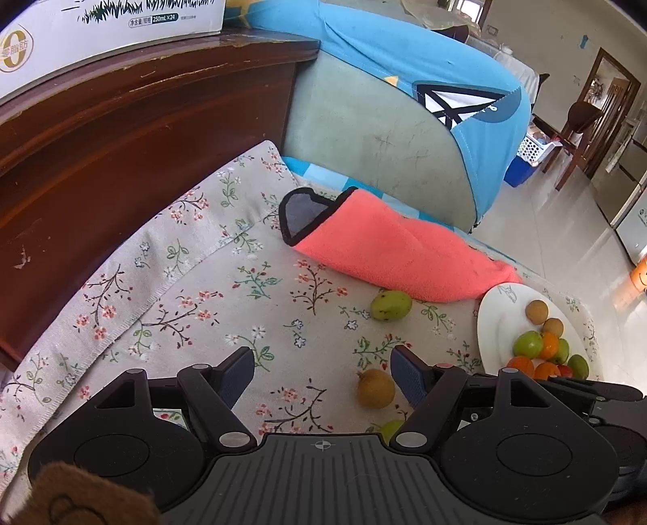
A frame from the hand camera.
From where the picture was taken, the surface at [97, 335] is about 0.18 m away.
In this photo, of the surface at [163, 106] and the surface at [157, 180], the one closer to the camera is the surface at [163, 106].
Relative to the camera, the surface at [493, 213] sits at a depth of 1.15 m.
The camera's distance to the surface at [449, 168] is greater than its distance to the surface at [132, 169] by 0.16 m.
